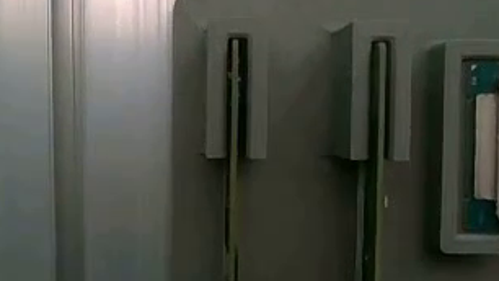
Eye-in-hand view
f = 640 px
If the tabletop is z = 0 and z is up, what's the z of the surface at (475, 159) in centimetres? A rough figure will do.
2 cm
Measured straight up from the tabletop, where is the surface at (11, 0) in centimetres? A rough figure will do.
0 cm
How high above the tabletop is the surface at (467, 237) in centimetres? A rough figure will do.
2 cm
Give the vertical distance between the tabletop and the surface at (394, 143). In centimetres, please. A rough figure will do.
3 cm
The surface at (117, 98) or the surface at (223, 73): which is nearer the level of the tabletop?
the surface at (117, 98)
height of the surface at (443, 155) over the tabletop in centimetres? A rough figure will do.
2 cm
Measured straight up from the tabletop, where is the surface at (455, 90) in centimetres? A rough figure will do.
2 cm
